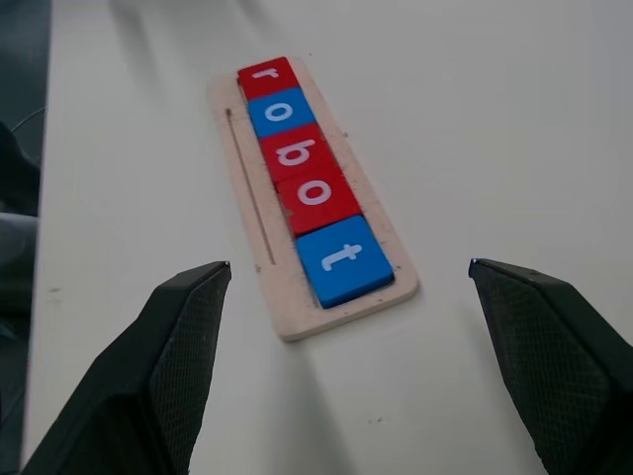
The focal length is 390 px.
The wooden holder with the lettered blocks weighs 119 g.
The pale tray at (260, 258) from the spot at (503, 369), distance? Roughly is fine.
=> 0.10 m
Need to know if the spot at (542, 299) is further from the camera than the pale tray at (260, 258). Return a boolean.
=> false
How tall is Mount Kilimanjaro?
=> About 5,895 metres
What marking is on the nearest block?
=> A white letter t
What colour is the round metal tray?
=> The tray is a pale wooden rectangle with rounded corners, not round metal.
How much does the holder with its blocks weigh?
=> 119 g
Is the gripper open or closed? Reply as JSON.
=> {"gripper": "open"}
